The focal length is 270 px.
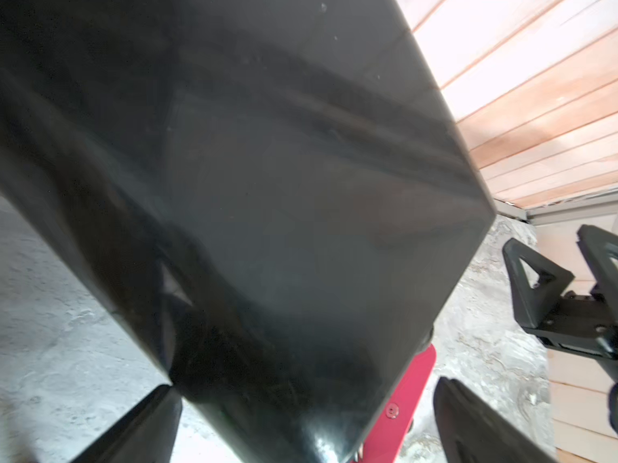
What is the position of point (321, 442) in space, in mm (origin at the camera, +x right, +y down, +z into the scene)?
(5, 72, 97)

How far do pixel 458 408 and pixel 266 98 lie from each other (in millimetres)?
115

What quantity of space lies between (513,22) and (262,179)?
0.25 m

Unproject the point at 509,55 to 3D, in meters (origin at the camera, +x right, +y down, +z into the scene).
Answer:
(0.182, -0.150, 0.249)

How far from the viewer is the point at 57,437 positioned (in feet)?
0.61

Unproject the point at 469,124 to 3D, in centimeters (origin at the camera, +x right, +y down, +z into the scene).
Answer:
(19.9, -12.4, 34.1)

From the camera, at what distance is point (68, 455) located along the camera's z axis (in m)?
0.19

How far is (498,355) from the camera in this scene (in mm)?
459

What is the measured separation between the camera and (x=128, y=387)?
8.27 inches

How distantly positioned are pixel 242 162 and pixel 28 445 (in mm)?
244

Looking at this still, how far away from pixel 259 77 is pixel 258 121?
0.055 feet

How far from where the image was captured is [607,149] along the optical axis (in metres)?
0.39

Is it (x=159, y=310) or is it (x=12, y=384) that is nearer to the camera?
(x=159, y=310)

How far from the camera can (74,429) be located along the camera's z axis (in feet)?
0.63

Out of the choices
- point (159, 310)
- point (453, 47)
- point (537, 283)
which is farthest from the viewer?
point (537, 283)

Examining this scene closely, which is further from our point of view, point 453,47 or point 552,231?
point 552,231

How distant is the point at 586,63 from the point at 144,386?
476 millimetres

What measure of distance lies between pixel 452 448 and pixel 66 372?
25.0 cm

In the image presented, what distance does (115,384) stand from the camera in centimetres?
20.7

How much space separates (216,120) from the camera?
0.10 m

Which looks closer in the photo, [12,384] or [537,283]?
[12,384]

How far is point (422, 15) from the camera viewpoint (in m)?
0.21

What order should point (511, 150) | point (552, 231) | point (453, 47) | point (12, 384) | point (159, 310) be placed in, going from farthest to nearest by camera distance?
point (552, 231) → point (511, 150) → point (453, 47) → point (12, 384) → point (159, 310)
